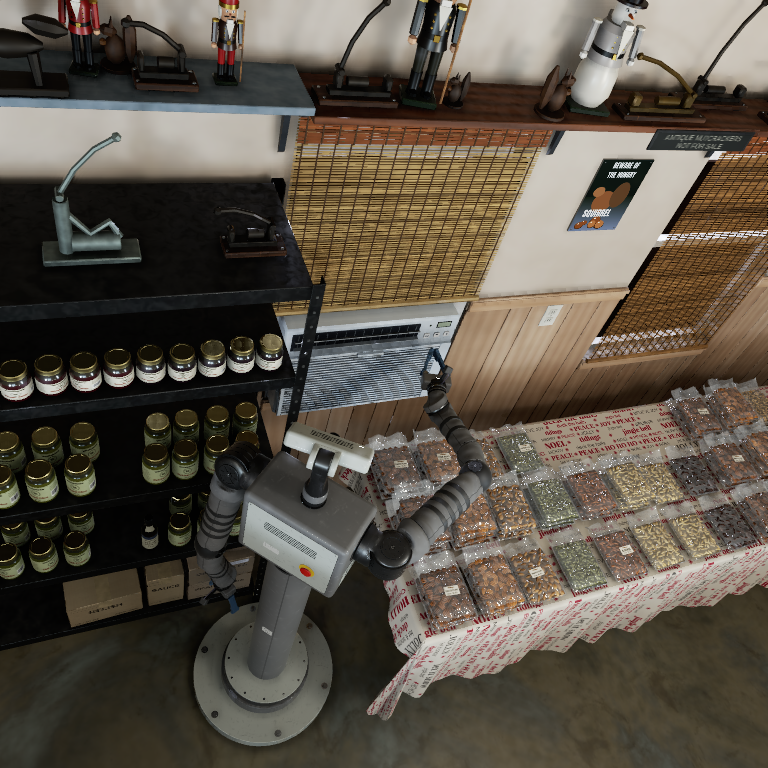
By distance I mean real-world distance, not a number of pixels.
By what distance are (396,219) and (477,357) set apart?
2.952 ft

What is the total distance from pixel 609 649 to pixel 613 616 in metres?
0.536

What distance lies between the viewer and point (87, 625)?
2.648 meters

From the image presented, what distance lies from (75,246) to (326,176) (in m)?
0.727

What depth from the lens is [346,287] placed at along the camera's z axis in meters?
2.351

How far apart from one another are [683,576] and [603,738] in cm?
81.7

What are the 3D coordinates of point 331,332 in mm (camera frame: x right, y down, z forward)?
(-177, -173, 2350)

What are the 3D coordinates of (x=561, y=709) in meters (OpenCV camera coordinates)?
(0.748, 1.371, 2.943)

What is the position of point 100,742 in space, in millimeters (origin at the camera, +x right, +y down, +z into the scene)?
(-1013, 1281, 2498)

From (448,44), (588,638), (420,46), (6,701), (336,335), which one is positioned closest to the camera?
(420,46)

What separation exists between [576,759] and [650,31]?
265.0 cm

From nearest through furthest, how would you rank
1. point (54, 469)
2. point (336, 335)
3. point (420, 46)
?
point (420, 46)
point (54, 469)
point (336, 335)

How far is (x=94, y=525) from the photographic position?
95.94 inches

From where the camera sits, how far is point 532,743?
282.7cm

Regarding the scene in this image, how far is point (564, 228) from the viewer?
247.4 centimetres

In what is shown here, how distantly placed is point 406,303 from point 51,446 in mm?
1217

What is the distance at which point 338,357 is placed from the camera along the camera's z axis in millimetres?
2442

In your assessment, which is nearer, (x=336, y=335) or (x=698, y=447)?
(x=336, y=335)

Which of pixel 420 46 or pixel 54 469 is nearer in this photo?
pixel 420 46

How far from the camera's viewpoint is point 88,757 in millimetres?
2461

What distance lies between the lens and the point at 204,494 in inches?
97.29

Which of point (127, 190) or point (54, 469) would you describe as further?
point (54, 469)

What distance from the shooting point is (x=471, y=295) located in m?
2.555
